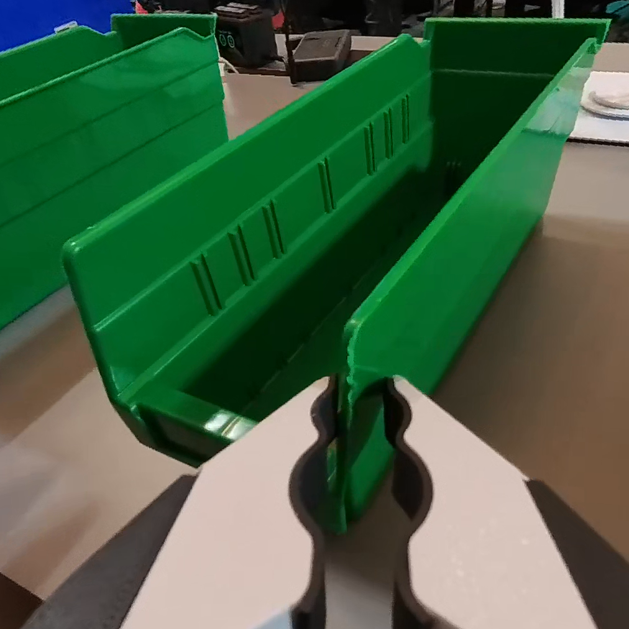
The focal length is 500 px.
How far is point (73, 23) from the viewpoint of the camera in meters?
0.803

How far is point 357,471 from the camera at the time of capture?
0.502ft

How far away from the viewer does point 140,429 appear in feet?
0.601

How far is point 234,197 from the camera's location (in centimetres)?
21.9

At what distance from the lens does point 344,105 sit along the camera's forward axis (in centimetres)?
27.4

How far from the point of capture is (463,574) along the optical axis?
0.066 metres

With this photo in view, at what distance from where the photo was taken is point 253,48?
0.717m

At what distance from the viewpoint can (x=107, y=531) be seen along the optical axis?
200mm

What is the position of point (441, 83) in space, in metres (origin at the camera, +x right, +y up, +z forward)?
(0.083, 0.137, 0.343)

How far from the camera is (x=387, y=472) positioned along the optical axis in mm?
193

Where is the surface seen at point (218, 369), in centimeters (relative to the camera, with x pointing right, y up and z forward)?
(-3.9, -2.6, 21.6)
